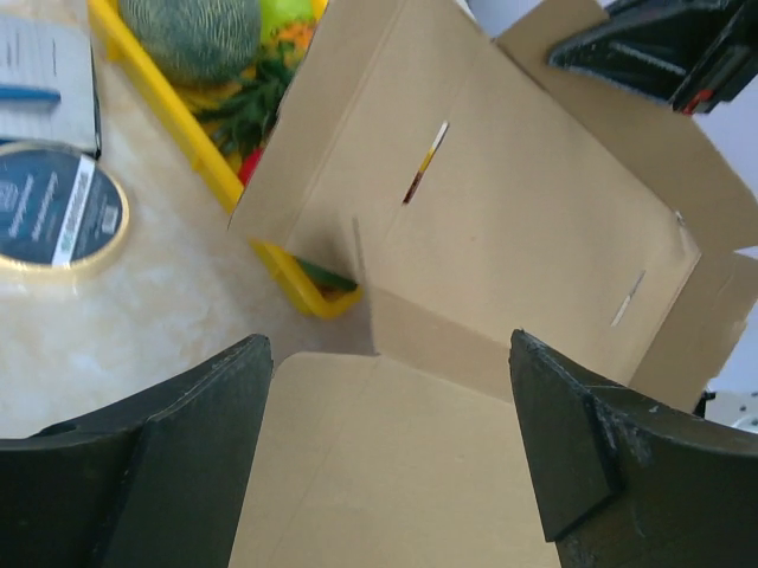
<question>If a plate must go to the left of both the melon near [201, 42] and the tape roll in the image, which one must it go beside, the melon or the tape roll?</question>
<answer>the tape roll</answer>
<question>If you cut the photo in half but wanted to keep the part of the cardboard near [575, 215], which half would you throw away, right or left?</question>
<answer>left</answer>
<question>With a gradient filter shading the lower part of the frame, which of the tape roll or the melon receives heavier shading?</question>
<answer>the tape roll</answer>
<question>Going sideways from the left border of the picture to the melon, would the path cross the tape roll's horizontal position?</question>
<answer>yes</answer>
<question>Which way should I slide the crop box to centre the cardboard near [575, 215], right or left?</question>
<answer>right</answer>
